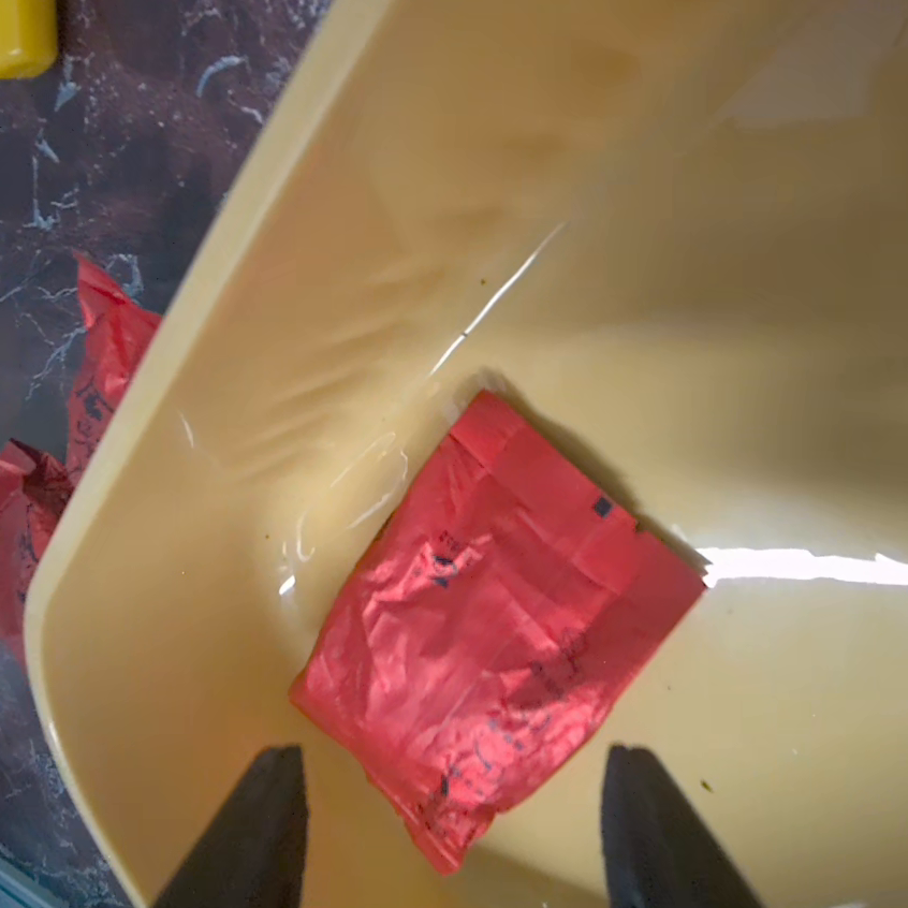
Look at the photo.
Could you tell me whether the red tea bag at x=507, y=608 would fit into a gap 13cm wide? yep
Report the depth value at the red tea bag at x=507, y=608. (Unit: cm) 14.0
